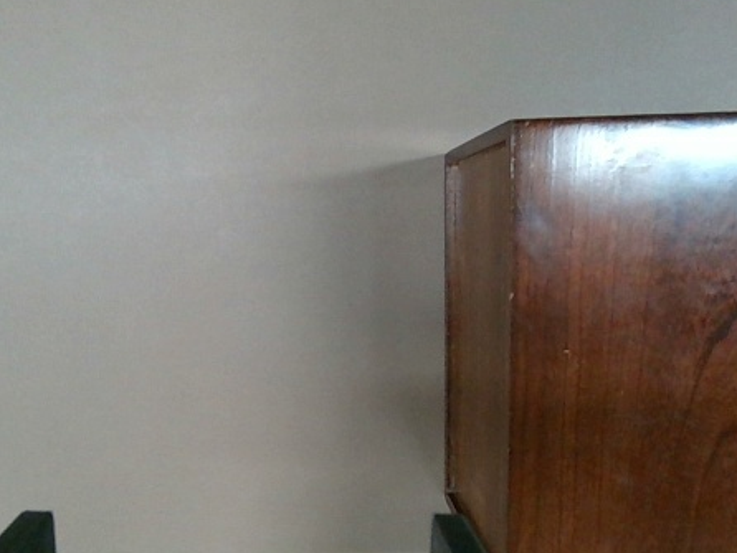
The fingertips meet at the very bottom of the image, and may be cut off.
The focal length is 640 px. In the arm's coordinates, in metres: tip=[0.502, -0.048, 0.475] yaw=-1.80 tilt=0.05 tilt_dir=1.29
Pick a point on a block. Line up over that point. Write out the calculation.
Block: at (628, 250)
Where the gripper would land: (298, 327)
Error right in the picture ≈ 0.221 m
Error up in the picture ≈ 0.072 m
Picture right, in the arm's axes = (cos(yaw), sin(yaw)) = (cos(-1.80), sin(-1.80)) = (-0.227, -0.974)
Picture up, in the arm's axes = (-sin(yaw), cos(yaw)) = (0.974, -0.227)
Move = error right × picture right + error up × picture up = 0.221 × (-0.227, -0.974) + 0.072 × (0.974, -0.227) = (0.020, -0.232) m
Goal = tip + move = (0.502, -0.048) + (0.020, -0.232) = (0.522, -0.280) m
Distance to move = √(0.020² + (-0.232)²) = 0.233 m
Lined up before moving (within 0.02 m)? 0.233 ≥ 0.02, so no
